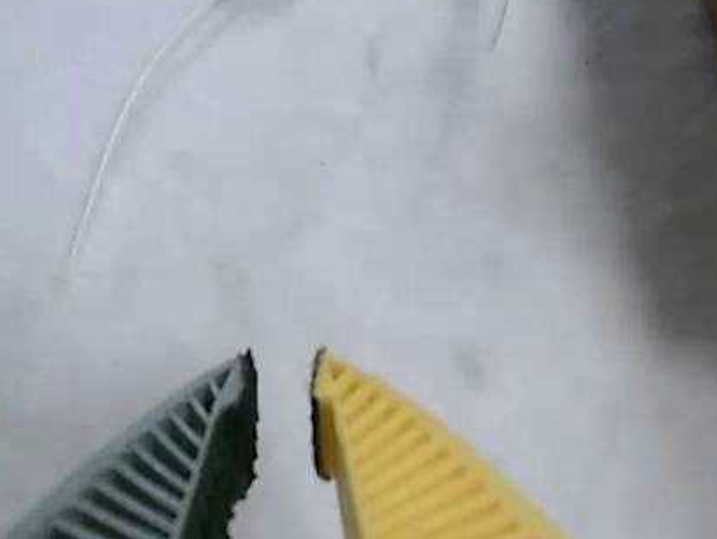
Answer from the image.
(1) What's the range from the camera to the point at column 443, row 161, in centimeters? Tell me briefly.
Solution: 19.9 cm.
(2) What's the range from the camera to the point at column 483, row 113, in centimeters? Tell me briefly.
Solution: 20.3 cm.
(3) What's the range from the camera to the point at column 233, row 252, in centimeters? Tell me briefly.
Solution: 19.8 cm.
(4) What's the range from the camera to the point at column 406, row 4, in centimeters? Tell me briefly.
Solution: 22.0 cm.
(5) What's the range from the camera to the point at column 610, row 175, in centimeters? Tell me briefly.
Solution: 19.1 cm.
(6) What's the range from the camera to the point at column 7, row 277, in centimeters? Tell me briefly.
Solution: 20.6 cm.
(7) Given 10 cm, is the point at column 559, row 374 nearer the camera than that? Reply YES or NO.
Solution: NO
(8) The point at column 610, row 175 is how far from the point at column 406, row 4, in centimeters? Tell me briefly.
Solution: Approximately 7.5 cm.
